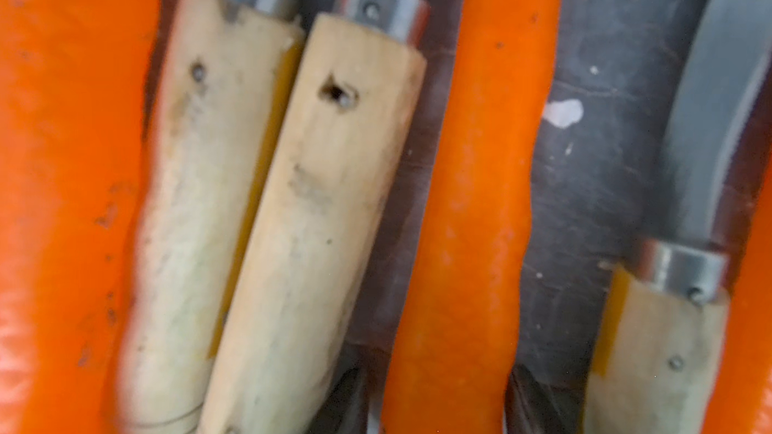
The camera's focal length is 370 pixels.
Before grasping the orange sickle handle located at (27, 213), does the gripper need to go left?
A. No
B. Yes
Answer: B. Yes
